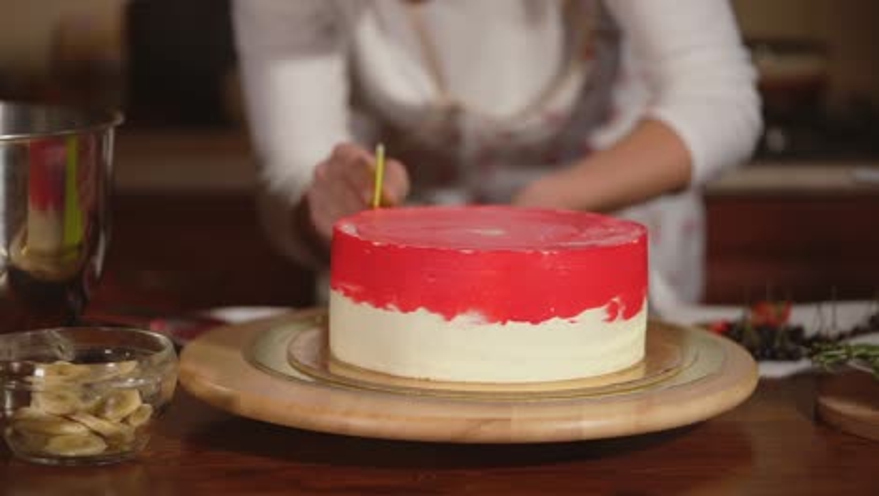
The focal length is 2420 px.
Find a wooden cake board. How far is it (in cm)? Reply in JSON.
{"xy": [417, 416], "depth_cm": 146.0}
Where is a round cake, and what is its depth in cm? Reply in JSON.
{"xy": [487, 294], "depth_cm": 153.7}
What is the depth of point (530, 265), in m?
1.540
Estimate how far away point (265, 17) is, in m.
2.264
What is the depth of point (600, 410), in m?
1.476
